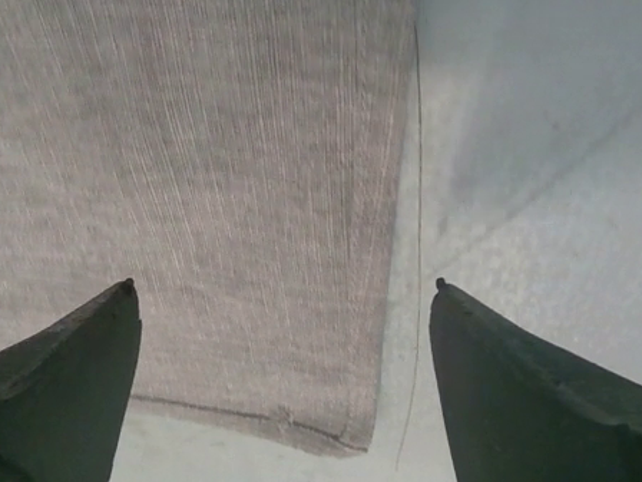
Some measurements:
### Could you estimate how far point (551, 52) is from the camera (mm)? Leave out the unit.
125

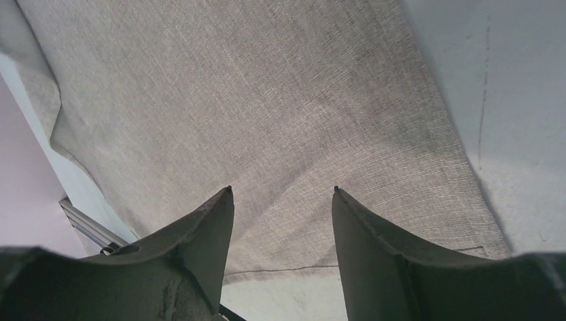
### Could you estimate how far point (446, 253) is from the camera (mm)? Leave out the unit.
70

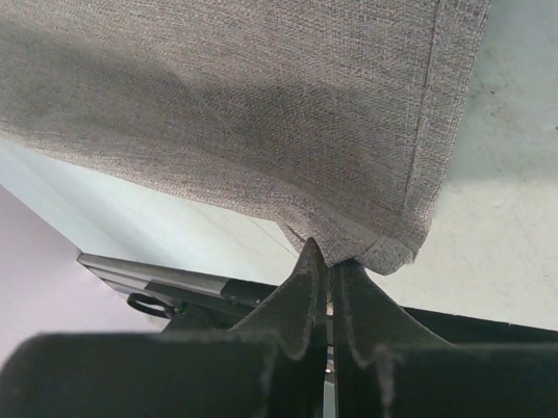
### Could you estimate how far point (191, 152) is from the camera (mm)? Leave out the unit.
185

